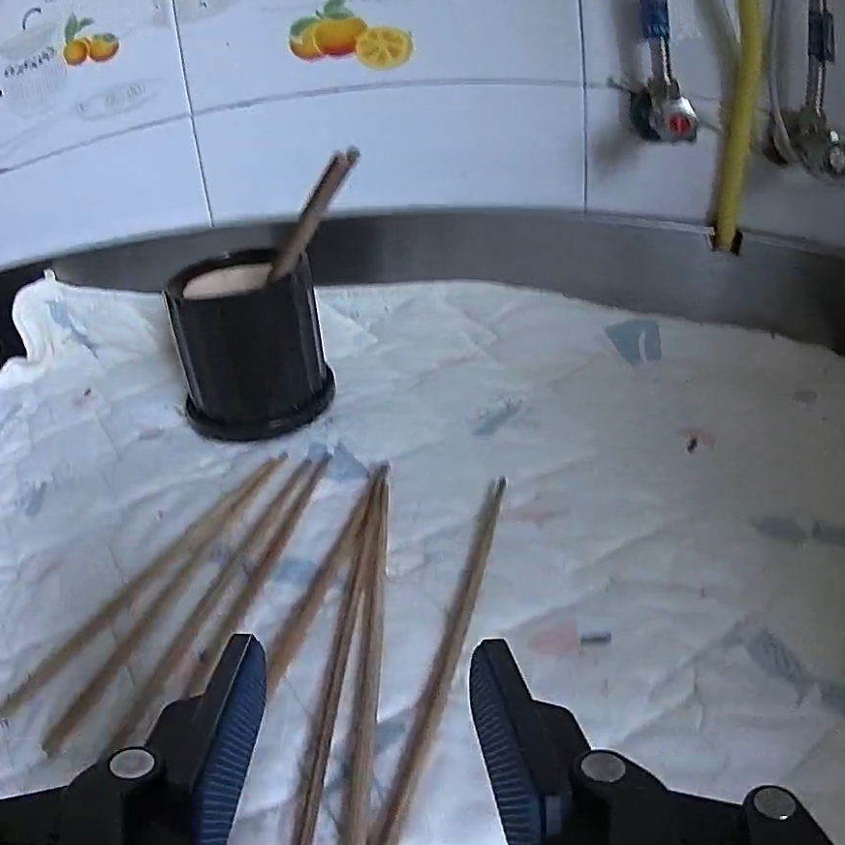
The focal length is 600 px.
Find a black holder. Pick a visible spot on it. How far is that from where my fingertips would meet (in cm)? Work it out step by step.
Where the fingertips would meet: pixel (368, 657), depth: about 12.9 cm
Black holder: pixel (255, 358), depth: about 37.3 cm
Ahead = object depth - fingertip depth = 37.3 - 12.9 = 24.4 cm
Right of the fingertips: about -7.1 cm
Down from the fingertips: about -12.3 cm
Total distance = sqrt(ahead^2 + right^2 + down^2) = sqrt(24.4^2 + (-7.1)^2 + (-12.3)^2) = 28.2 cm
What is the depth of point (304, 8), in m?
0.353
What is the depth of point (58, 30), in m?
0.374
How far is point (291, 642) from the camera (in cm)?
26.7
